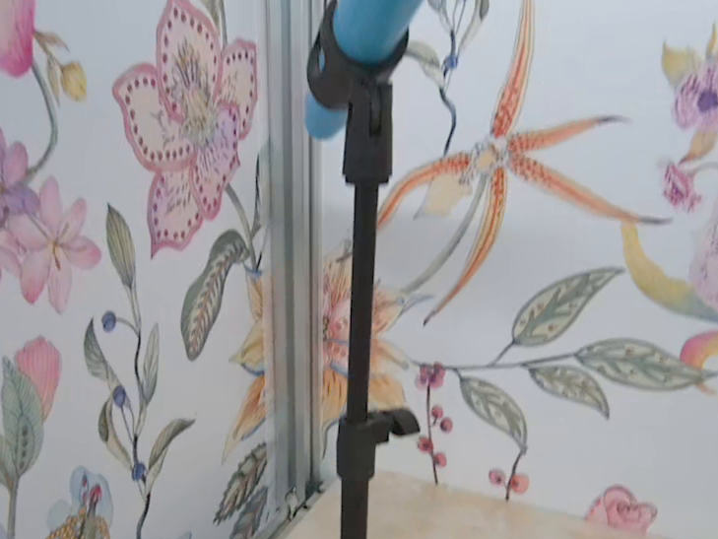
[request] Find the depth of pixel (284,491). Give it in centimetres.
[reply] 62.0 centimetres or so.
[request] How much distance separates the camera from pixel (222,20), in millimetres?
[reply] It's roughly 510 millimetres from the lens.
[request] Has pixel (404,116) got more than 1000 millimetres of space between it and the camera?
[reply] no
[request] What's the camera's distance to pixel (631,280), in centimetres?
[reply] I'd say 51.4 centimetres.
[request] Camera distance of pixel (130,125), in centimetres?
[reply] Estimated at 42.2 centimetres.
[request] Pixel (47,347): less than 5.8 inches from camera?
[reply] no
